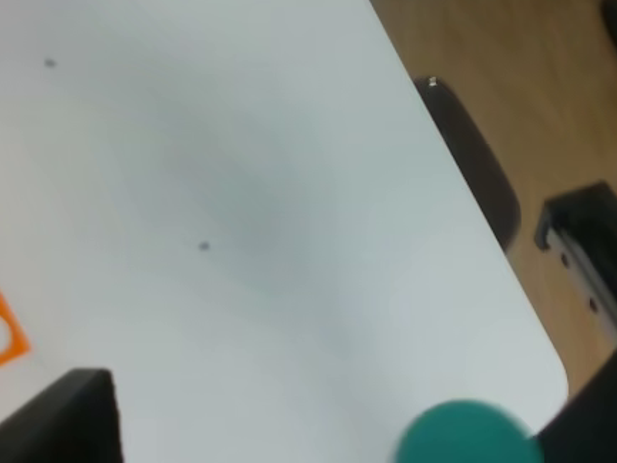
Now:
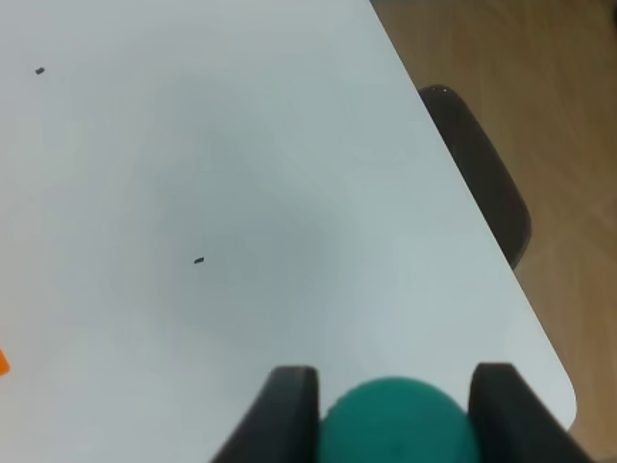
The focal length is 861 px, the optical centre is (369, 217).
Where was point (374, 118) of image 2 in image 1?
[370, 109]
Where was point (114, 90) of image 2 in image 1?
[121, 81]
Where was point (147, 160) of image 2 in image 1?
[154, 149]
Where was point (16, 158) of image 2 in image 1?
[29, 147]
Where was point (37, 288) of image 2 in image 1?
[52, 273]
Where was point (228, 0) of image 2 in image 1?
out of view
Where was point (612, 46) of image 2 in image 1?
[598, 38]
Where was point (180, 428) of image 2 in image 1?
[190, 407]
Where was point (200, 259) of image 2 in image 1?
[206, 246]
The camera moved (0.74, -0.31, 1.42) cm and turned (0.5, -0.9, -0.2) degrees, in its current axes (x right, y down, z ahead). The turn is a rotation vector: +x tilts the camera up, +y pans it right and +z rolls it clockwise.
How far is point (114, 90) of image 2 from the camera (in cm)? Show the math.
In image 1: (121, 81)
Lens distortion: small
With the camera's turn undone = (121, 81) rotated by (-0.5, 0.9, 0.2) degrees = (136, 88)
Parallax in x = 136 − 114 = 22 px
Pixels from centre = 136 − 369 = -233 px
Depth = (focal length × move right − pixels from centre × move ahead) ÷ parallax = (861 × 0.74 − (-233) × 1.42) ÷ 22 = (637.14 − (-330.86)) ÷ 22 = 968 ÷ 22 = 44.0 cm
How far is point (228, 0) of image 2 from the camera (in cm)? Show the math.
In image 1: out of view, so can't triangulate
Estimated depth ≈ 53.8 cm
